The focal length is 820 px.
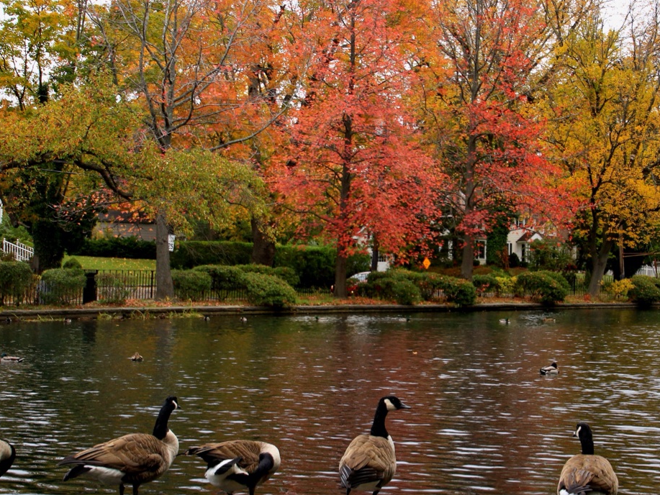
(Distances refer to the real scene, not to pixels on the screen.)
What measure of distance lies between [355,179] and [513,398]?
23.6 m

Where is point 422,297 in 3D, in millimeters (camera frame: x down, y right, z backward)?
(2337, 4312, -38405)

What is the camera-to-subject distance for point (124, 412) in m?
12.5

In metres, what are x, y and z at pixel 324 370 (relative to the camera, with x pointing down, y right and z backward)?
(2.61, -0.10, -17.65)

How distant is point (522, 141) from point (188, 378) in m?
28.3

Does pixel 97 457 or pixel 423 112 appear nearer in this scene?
pixel 97 457

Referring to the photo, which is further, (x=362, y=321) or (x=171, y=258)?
(x=171, y=258)

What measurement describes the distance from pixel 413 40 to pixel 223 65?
11.4 metres

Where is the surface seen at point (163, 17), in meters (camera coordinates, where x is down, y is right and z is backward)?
(-10.10, -7.29, -36.31)

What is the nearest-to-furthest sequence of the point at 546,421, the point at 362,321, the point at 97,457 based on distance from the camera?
the point at 97,457, the point at 546,421, the point at 362,321

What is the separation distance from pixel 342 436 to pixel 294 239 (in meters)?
32.5

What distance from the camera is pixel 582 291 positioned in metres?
47.5

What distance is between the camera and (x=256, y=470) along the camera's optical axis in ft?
21.7

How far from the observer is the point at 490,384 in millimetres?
16342

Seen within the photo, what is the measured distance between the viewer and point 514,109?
44.2 metres

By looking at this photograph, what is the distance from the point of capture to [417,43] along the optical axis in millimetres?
40493

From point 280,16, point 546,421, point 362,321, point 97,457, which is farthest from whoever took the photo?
point 280,16

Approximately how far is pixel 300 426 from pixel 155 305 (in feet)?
63.9

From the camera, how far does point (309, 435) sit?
1120 cm

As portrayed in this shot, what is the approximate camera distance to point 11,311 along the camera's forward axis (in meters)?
27.4

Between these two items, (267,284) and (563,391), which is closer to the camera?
(563,391)

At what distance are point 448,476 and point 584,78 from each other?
3999 centimetres

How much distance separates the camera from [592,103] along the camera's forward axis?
147 ft
